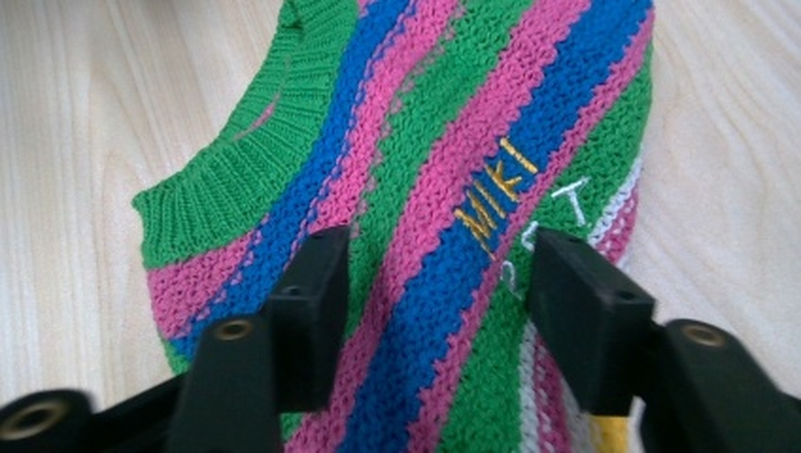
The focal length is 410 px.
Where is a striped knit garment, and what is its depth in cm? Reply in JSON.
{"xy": [435, 127], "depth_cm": 9.4}
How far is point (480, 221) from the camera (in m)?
0.089
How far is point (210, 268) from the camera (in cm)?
10.3
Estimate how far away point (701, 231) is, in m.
0.119
